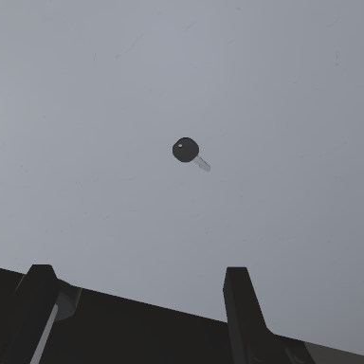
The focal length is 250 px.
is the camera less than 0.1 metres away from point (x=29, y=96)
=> no
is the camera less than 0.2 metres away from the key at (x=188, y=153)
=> no
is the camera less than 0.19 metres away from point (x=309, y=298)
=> no
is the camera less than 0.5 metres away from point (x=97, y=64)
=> yes
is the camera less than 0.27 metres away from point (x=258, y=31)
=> yes
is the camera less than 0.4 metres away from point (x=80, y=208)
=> yes
